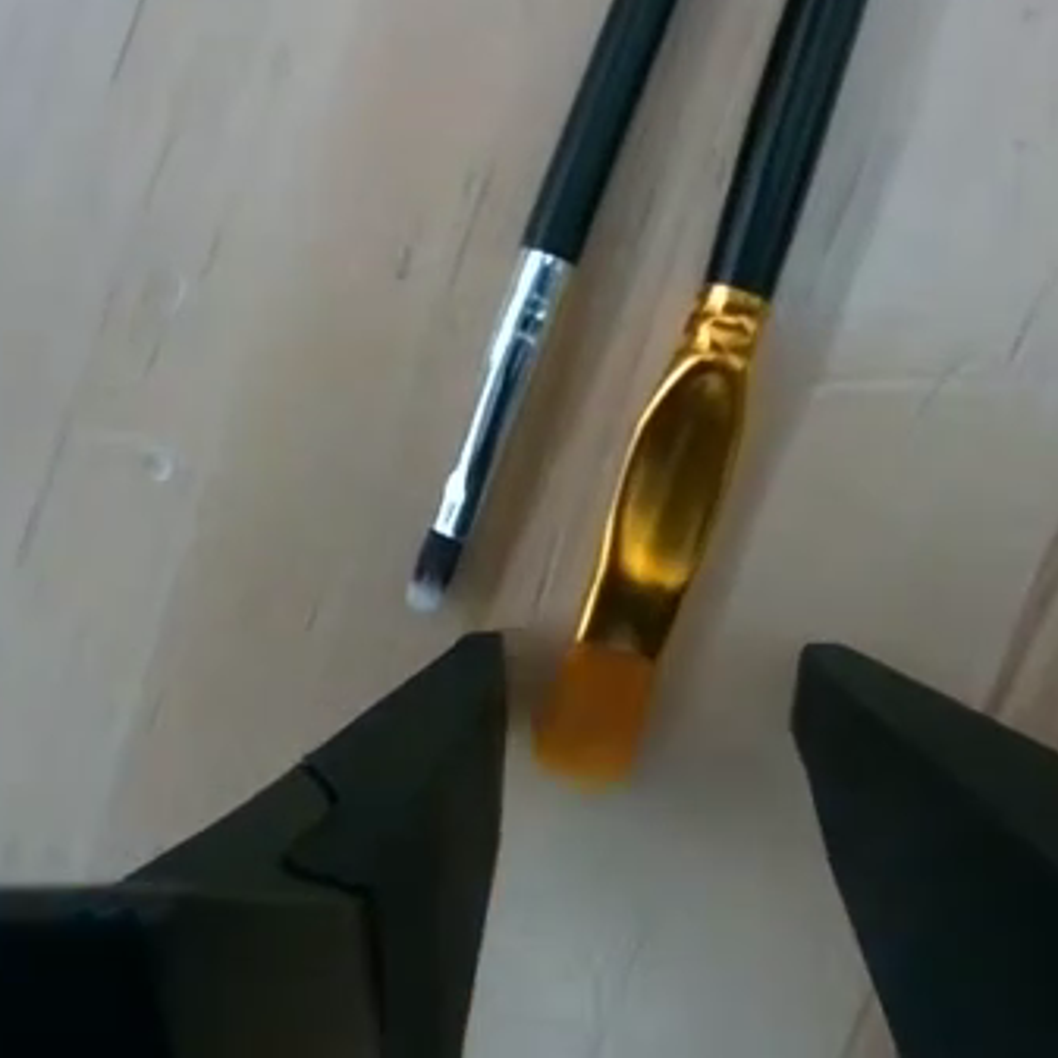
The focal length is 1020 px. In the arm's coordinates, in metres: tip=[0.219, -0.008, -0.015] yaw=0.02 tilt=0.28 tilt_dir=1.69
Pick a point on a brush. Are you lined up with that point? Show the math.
Brush: pixel (676, 456)
Where the gripper would land: (658, 679)
Error right in the picture ≈ 0.000 m
Error up in the picture ≈ 0.024 m
Picture right, in the arm's axes = (cos(yaw), sin(yaw)) = (cos(0.02), sin(0.02)) = (1.000, 0.020)
Picture up, in the arm's axes = (-sin(yaw), cos(yaw)) = (-0.020, 1.000)
Move = error right * picture right + error up * picture up = 0.000 * (1.000, 0.020) + 0.024 * (-0.020, 1.000) = (0.000, 0.024) m
Goal = tip + move = (0.219, -0.008) + (0.000, 0.024) = (0.219, 0.016) m
Distance to move = sqrt(0.000^2 + 0.024^2) = 0.024 m
Lined up (within 0.02 m)? 0.024 >= 0.02, so no
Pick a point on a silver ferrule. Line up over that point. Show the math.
Silver ferrule: pixel (544, 271)
Where the gripper would land: (658, 679)
Error right in the picture ≈ -0.011 m
Error up in the picture ≈ 0.040 m
Picture right, in the arm's axes = (cos(yaw), sin(yaw)) = (cos(0.02), sin(0.02)) = (1.000, 0.020)
Picture up, in the arm's axes = (-sin(yaw), cos(yaw)) = (-0.020, 1.000)
Move = error right * picture right + error up * picture up = -0.011 * (1.000, 0.020) + 0.040 * (-0.020, 1.000) = (-0.012, 0.040) m
Goal = tip + move = (0.219, -0.008) + (-0.012, 0.040) = (0.207, 0.032) m
Distance to move = sqrt((-0.012)^2 + 0.040^2) = 0.042 m
Already lined up (within 0.02 m)? 0.042 >= 0.02, so no
